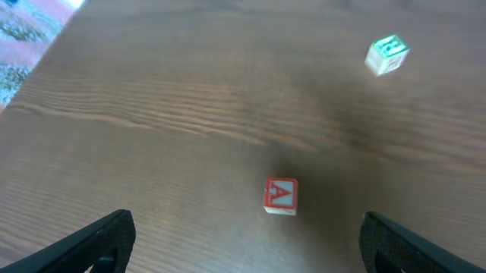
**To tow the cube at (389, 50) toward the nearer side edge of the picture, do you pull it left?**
No

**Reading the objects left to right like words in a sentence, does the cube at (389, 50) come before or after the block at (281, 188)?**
After

